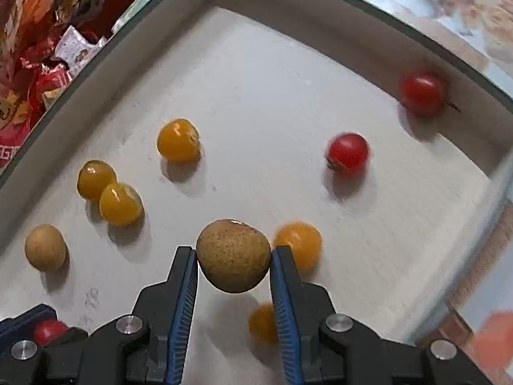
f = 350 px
<question>Between the brown fruit @ (235, 254) and the red tomato @ (346, 154), which has the smaller pixel column number, counting from the image's left edge: the brown fruit @ (235, 254) or the red tomato @ (346, 154)?</question>
<answer>the brown fruit</answer>
<question>When pixel columns are numbered from the right, which object has the smaller column index, the brown fruit @ (235, 254) or the red tomato @ (346, 154)?</question>
<answer>the red tomato</answer>
